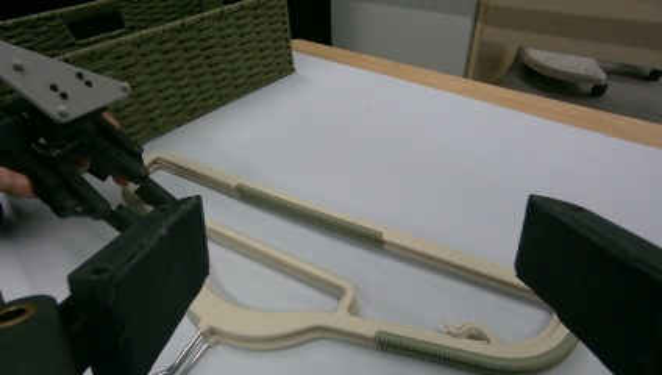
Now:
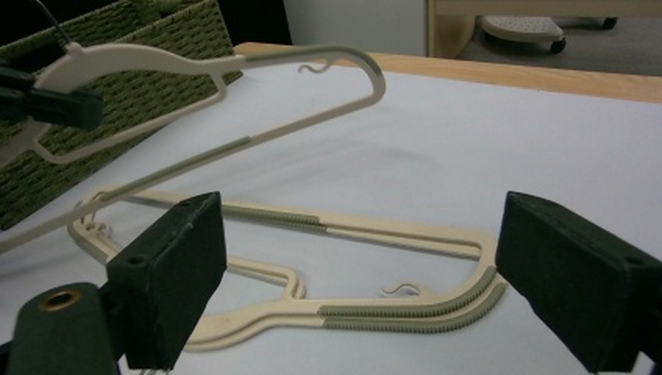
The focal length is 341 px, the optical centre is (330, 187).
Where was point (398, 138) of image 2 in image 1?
[460, 162]
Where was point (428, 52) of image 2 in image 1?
[467, 74]
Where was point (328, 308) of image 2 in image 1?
[386, 335]
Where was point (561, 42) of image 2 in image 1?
[602, 87]
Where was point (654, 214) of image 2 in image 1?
out of view
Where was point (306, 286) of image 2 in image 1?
[363, 304]
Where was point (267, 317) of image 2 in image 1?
[318, 329]
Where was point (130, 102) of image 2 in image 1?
[186, 81]
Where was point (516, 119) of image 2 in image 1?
[586, 162]
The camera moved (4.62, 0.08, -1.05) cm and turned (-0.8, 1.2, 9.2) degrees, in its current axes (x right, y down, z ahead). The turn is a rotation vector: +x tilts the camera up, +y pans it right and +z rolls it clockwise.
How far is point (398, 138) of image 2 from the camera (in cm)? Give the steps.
In image 1: (460, 162)
Lens distortion: small
Corrected for the turn = (460, 162) rotated by (0.8, -1.2, -9.2) degrees = (446, 138)
Shift in x = 446 - 398 = 48 px
Pixels from centre = 446 - 330 = 116 px
Depth = (focal length * move right - pixels from centre * move ahead) / shift = (341 * 4.62 - 116 * (-1.05)) / 48 = (1575.42 - (-121.8)) / 48 = 1697.22 / 48 = 35.4 cm
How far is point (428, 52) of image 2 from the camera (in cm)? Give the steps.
In image 1: (467, 74)
Lens distortion: small
Corrected for the turn = (467, 74) rotated by (0.8, -1.2, -9.2) degrees = (439, 50)
Shift in x = 439 - 428 = 11 px
Pixels from centre = 439 - 330 = 109 px
Depth = (focal length * move right - pixels from centre * move ahead) / shift = (341 * 4.62 - 109 * (-1.05)) / 11 = (1575.42 - (-114.45)) / 11 = 1689.87 / 11 = 153.6 cm
